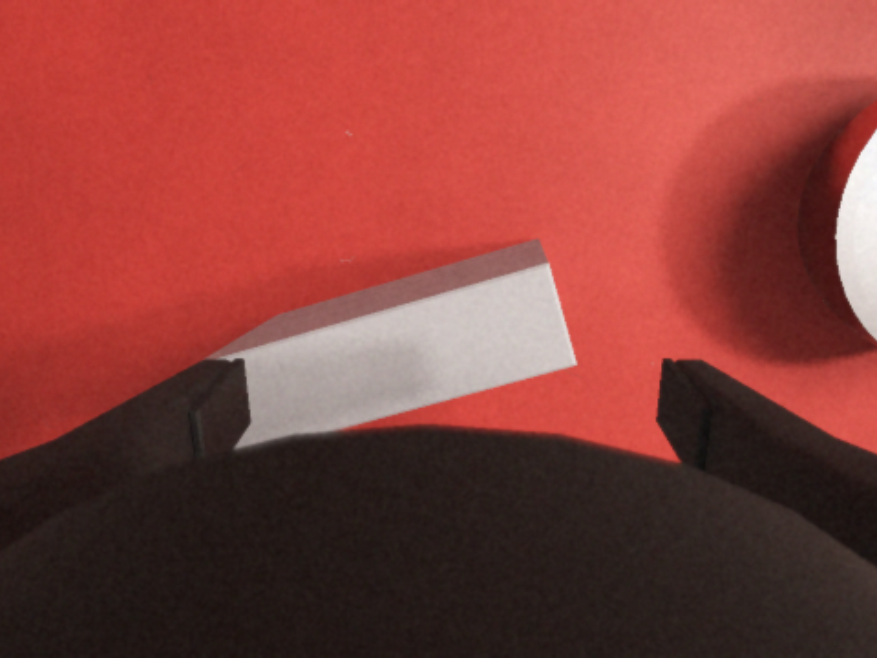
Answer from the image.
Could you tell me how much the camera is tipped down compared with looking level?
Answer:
75°
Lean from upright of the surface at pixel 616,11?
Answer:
90°
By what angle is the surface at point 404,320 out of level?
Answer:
0°
